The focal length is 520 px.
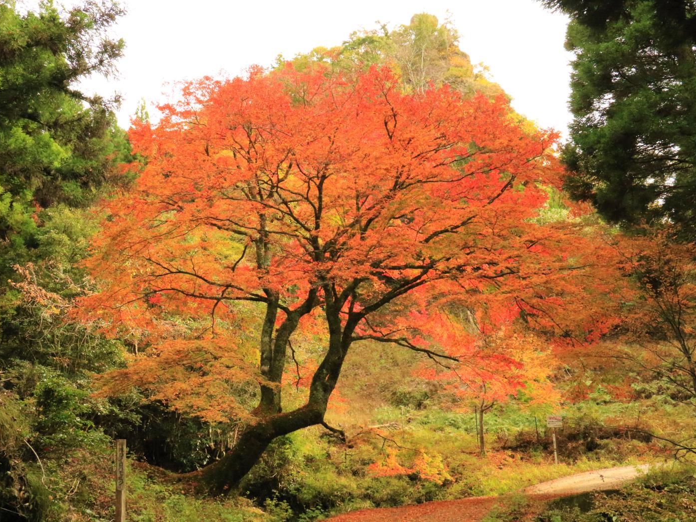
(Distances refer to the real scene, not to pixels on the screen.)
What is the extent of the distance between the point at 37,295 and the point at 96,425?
8.59 ft

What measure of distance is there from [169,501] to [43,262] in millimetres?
6710

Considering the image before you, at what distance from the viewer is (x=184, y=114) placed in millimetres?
8722

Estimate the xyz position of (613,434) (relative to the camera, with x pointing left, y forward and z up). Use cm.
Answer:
(-729, 1402, -475)

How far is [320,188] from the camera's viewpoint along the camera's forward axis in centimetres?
823

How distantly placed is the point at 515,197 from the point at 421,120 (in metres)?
2.13

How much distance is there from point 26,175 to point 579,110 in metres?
10.5

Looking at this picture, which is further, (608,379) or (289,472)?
(289,472)

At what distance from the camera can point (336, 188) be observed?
8.46 m

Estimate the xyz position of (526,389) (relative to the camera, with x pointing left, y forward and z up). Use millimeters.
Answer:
(-4887, 14046, -3508)

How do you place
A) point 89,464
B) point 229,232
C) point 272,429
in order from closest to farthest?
point 89,464, point 272,429, point 229,232

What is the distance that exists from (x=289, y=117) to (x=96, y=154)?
455 cm

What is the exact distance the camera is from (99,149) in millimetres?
10170

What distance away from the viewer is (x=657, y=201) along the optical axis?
988 centimetres

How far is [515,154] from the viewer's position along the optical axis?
8313 millimetres

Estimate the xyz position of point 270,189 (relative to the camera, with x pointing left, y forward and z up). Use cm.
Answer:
(127, 853, 118)

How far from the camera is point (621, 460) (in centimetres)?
1265

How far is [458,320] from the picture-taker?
1950 cm

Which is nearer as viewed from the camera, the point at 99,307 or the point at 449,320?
the point at 99,307

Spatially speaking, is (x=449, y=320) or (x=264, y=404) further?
(x=449, y=320)

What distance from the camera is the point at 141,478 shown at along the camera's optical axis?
8.20 meters

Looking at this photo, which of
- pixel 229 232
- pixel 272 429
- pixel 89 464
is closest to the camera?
pixel 89 464

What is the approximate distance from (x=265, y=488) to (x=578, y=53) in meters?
10.8
